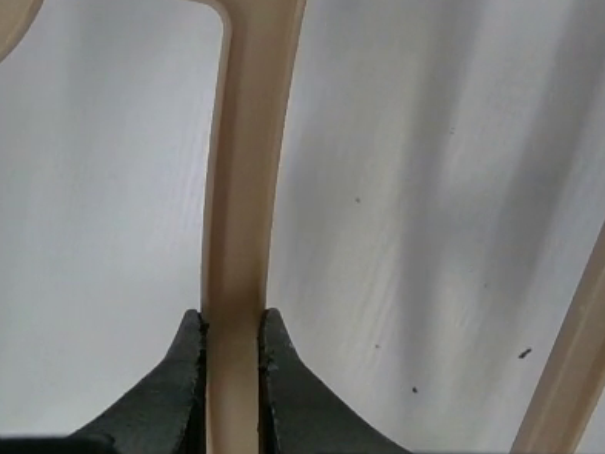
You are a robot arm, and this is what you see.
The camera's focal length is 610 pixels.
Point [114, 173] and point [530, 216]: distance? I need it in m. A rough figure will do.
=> Roughly 0.20 m.
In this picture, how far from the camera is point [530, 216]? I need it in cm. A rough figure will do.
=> Point [530, 216] sits about 23 cm away.
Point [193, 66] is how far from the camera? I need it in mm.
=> That's 279 mm.
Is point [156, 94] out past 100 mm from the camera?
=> Yes
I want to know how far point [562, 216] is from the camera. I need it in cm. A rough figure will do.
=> Around 23 cm.
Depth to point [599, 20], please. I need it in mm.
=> It's roughly 216 mm from the lens.
